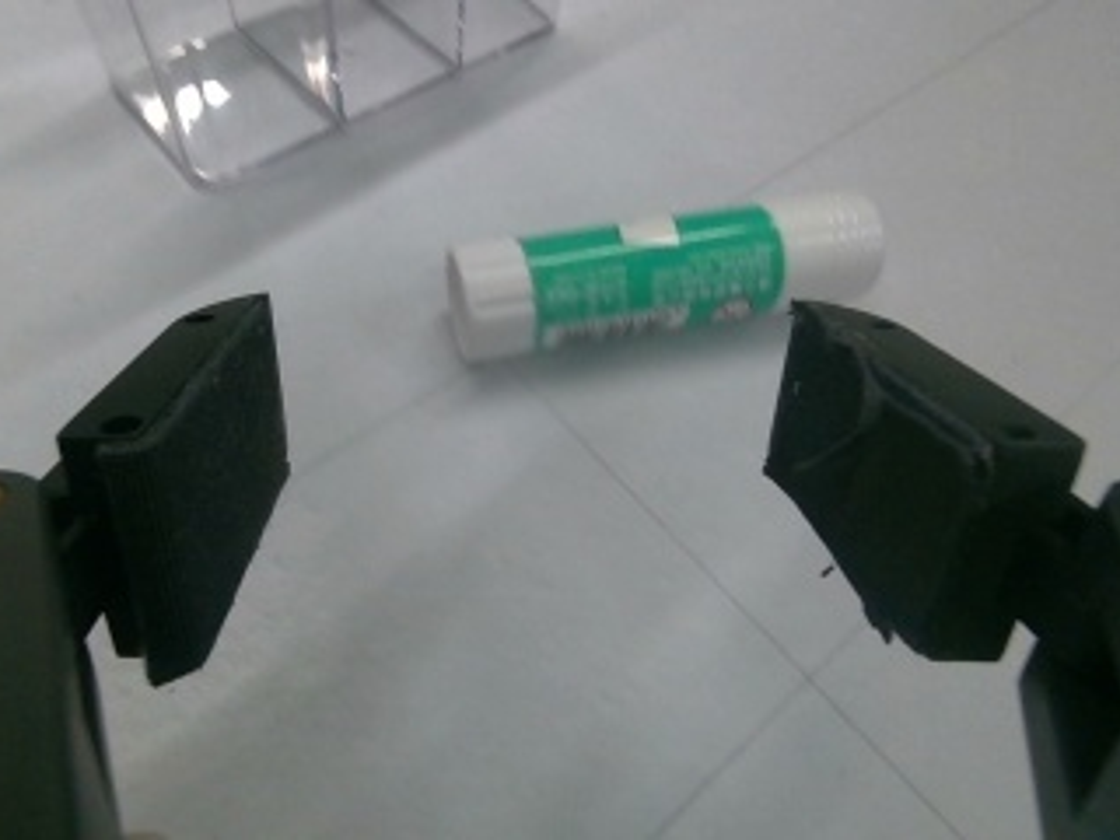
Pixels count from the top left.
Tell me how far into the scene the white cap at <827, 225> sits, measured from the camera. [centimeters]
approximately 16.8 centimeters
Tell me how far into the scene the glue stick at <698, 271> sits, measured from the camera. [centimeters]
approximately 16.2 centimeters
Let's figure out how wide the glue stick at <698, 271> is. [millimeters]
approximately 25 millimeters
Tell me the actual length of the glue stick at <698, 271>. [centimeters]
approximately 9.7 centimeters
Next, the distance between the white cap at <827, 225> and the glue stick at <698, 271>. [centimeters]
approximately 3.3 centimeters
